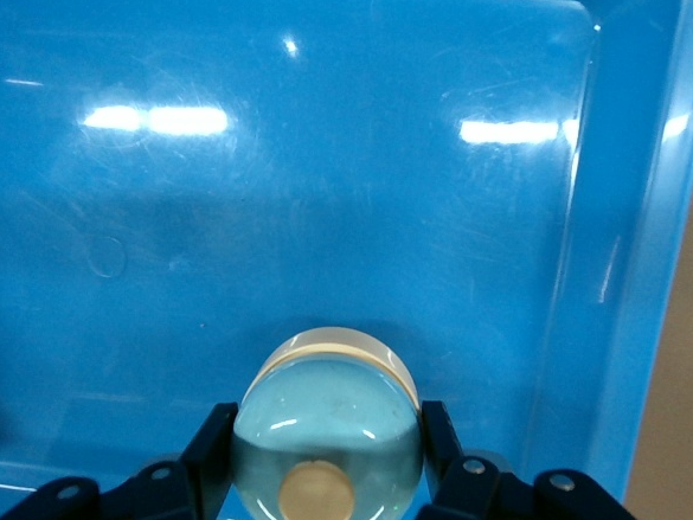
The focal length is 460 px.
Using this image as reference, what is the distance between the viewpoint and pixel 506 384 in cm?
17.3

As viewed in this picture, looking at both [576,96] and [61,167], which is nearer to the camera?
[576,96]

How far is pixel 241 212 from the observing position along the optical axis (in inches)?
6.83

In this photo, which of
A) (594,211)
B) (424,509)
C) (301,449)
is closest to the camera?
(424,509)

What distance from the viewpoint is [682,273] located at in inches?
6.45

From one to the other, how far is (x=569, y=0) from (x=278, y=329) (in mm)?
155

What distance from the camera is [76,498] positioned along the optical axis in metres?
0.103

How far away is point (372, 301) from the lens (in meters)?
0.174

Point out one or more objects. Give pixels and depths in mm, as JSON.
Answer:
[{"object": "pale blue bell", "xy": [328, 425], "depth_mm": 124}, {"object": "tray floor", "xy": [333, 181], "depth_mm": 168}]

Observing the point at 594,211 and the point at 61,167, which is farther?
the point at 61,167

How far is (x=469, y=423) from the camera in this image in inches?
6.99

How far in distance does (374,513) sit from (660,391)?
124 mm

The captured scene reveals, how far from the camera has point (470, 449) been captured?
0.176 meters

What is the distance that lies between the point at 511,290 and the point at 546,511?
83 millimetres

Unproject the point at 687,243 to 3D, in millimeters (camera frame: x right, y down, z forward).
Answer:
(124, -6, 162)

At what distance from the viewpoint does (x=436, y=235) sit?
0.167 m

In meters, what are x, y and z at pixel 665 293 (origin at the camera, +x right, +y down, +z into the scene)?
(0.097, 0.010, 0.135)
